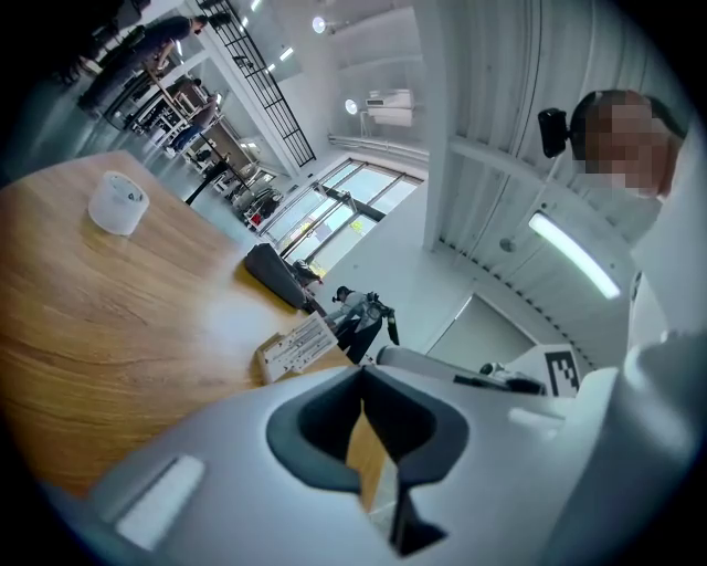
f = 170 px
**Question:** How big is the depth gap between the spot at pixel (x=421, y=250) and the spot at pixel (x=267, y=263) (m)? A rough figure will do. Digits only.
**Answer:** 2.3

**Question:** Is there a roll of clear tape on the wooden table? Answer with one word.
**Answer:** Yes

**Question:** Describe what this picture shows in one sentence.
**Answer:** A fisheye view, tilted to one side, shows a gripper with dark jaws beside a wooden table holding a roll of tape and a small cardboard item, in a bright workshop with people and large windows in the background.

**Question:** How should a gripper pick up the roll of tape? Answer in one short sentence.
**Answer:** Grip the roll gently by its rim, with one jaw inside the hole and the other outside, and lift it straight off the table.

